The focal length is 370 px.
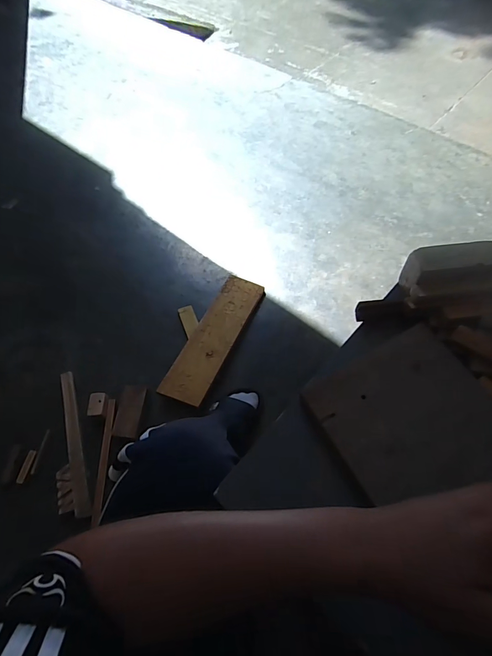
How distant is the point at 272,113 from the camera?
61.66 inches

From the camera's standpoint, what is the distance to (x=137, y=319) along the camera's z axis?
1.07 metres

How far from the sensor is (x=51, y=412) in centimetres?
91.8

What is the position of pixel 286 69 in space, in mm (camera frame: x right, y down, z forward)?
(236, -1491, 2167)

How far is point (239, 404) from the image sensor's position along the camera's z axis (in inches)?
33.93

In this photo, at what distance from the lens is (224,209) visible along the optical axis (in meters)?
1.34

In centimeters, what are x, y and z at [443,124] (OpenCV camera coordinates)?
(99.2, -101.8, 184.7)

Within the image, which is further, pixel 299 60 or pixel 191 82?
pixel 299 60

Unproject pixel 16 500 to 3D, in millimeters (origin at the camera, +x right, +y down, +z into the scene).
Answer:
(-509, 385, 825)

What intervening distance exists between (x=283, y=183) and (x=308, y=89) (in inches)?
25.31

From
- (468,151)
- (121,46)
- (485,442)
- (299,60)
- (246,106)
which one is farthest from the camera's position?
(299,60)

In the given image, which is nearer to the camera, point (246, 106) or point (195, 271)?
point (195, 271)

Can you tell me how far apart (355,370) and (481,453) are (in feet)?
0.44

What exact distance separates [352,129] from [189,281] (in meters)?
0.95

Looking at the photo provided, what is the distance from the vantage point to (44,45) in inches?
75.74

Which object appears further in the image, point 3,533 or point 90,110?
point 90,110

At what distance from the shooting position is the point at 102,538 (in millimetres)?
270

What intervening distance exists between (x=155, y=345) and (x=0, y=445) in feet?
1.38

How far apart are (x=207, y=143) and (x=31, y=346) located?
99.9 centimetres

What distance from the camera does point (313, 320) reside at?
1032 mm

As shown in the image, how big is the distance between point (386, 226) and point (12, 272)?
47.15 inches

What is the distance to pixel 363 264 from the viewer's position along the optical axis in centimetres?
113.7

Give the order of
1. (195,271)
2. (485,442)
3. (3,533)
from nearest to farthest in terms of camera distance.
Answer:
(485,442), (3,533), (195,271)
